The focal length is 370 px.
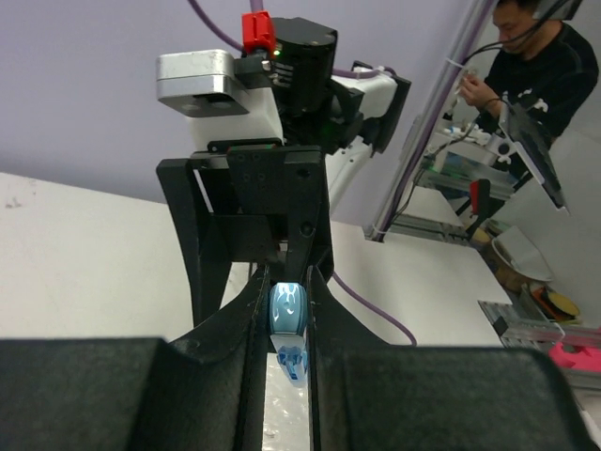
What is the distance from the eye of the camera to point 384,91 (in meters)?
0.488

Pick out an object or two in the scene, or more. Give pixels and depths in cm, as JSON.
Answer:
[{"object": "blue marker", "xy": [287, 315], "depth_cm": 13.2}]

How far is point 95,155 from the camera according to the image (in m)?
0.765

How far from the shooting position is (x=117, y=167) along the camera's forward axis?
78.3 centimetres

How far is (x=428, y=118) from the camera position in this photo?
2.415 ft

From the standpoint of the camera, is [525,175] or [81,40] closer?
[81,40]

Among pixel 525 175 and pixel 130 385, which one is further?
pixel 525 175

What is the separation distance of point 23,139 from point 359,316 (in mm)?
896

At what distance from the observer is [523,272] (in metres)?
2.405

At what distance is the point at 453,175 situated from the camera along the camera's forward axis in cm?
139.3

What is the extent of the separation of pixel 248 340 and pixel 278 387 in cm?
46.4

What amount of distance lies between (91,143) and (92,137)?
0.013m

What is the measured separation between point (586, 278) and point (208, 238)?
268.2cm

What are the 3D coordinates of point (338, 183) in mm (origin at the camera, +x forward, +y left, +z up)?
(561, -49, 68)

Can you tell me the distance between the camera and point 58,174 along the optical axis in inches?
30.81

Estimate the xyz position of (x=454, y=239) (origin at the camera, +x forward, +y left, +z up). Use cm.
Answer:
(102.9, -41.6, -3.0)

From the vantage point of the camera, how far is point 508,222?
9.083 ft
